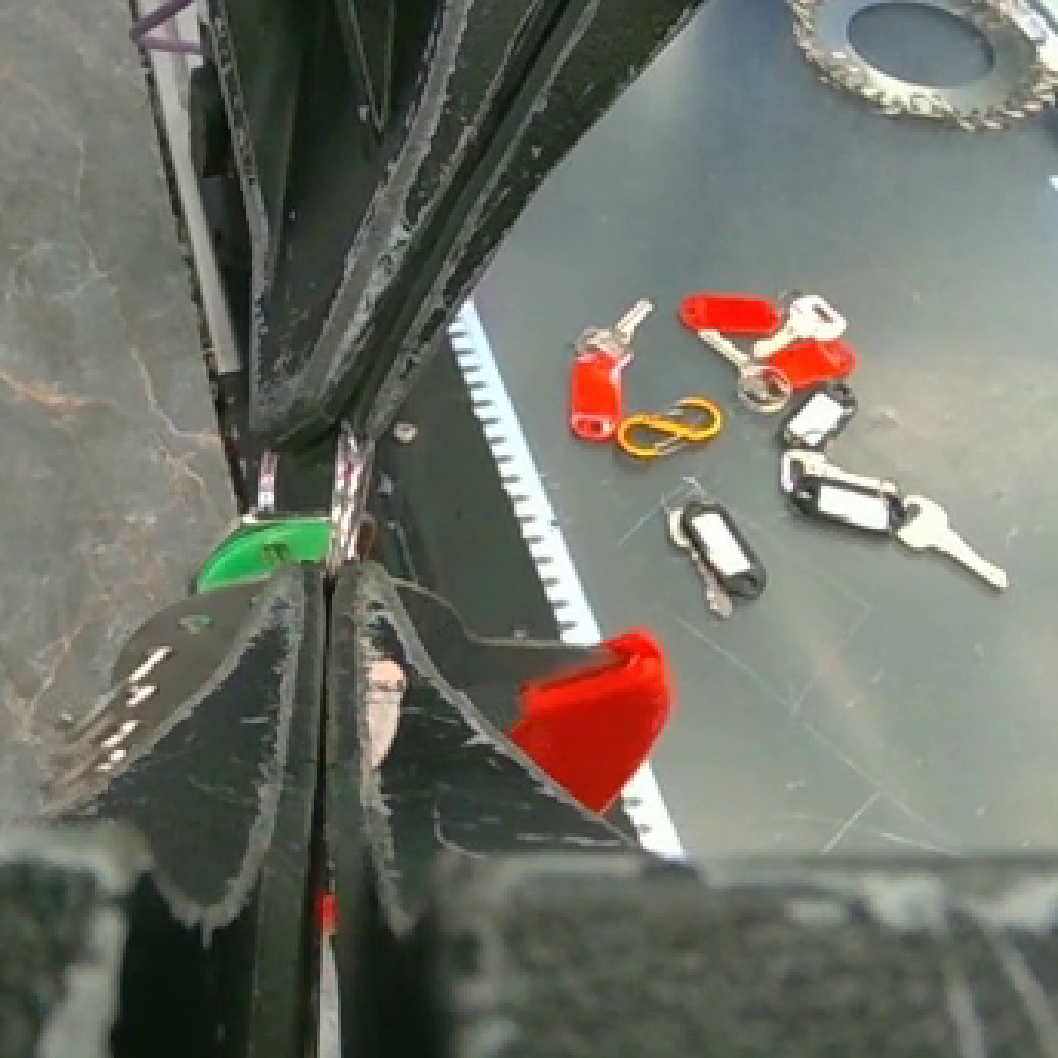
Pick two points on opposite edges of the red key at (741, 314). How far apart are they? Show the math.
True span ≈ 4.9 cm
Endpoints: (680, 309), (781, 318)
Apparent span = √((781 − 680)² + (318 − 309)²) = 101 px
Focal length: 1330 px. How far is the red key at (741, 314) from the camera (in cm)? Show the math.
Depth = focal length × true span / apparent span = 1330 × 4.9 / 101 = 64.5 cm
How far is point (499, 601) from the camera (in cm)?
54.6
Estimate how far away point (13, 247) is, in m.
0.67
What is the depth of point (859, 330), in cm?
64.6
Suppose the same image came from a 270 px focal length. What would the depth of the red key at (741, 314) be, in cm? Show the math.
Depth = focal length × true span / apparent span = 270 × 4.9 / 101 = 13.1 cm
